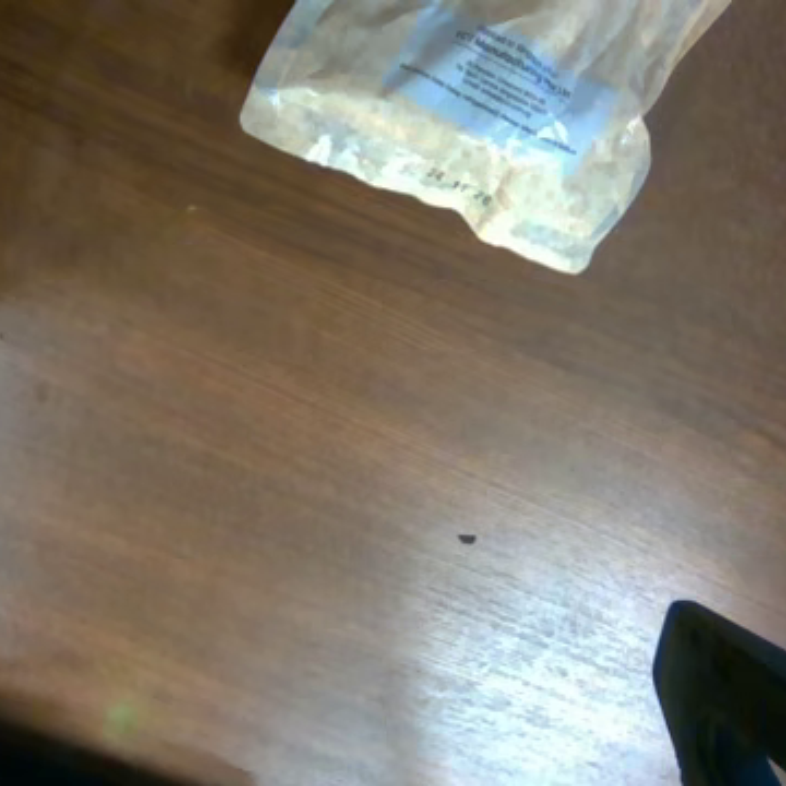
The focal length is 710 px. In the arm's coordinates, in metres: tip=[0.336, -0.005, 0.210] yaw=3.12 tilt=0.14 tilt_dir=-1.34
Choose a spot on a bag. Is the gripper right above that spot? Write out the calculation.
Bag: at (470, 101)
Where the gripper would land: (332, 311)
Error right in the image ≈ 0.046 m
Error up in the image ≈ 0.080 m
Image right, in the arm's axes = (cos(yaw), sin(yaw)) = (cos(3.12), sin(3.12)) = (-1.000, 0.022)
Image up, in the arm's axes = (-sin(yaw), cos(yaw)) = (-0.022, -1.000)
Move = error right × image right + error up × image up = 0.046 × (-1.000, 0.022) + 0.080 × (-0.022, -1.000) = (-0.048, -0.079) m
New position = tip + move = (0.336, -0.005) + (-0.048, -0.079) = (0.288, -0.084) m
Distance to move = √((-0.048)² + (-0.079)²) = 0.092 m
Lined up (within 0.02 m)? 0.092 ≥ 0.02, so no
